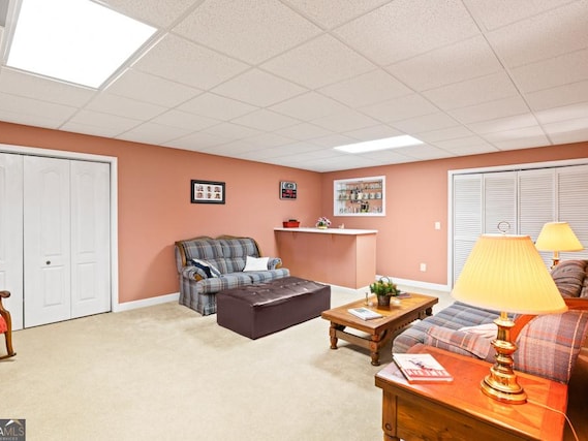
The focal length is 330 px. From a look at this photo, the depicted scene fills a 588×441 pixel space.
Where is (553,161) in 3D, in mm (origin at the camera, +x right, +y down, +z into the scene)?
(3759, -854, 4770)

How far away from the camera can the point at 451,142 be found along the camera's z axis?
4.54m

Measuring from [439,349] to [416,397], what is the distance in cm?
49

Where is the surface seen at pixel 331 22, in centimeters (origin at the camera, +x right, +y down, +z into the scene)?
(20, -108, 177)

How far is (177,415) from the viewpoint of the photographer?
2151 mm

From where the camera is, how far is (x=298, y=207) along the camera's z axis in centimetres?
719

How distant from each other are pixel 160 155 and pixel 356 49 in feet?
12.3

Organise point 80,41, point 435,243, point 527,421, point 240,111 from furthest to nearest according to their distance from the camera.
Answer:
1. point 435,243
2. point 240,111
3. point 80,41
4. point 527,421

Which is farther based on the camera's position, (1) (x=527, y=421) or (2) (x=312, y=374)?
(2) (x=312, y=374)

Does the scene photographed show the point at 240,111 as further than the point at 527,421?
Yes

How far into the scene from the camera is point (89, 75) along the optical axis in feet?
8.09

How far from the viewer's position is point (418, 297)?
3743 millimetres

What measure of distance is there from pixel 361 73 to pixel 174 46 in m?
1.30

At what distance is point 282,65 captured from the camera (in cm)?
227

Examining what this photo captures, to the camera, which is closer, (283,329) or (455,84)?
(455,84)

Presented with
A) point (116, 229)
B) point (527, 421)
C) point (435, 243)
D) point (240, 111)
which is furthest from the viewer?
point (435, 243)

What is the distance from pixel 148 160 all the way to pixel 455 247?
5215 mm

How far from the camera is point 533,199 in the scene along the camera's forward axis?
4972 millimetres

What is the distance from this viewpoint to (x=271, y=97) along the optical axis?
2888 millimetres

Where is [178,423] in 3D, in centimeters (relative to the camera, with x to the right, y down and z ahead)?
(-74, 130, 207)

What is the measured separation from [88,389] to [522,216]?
588 cm

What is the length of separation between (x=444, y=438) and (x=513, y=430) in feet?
1.03

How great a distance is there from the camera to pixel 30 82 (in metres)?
2.55
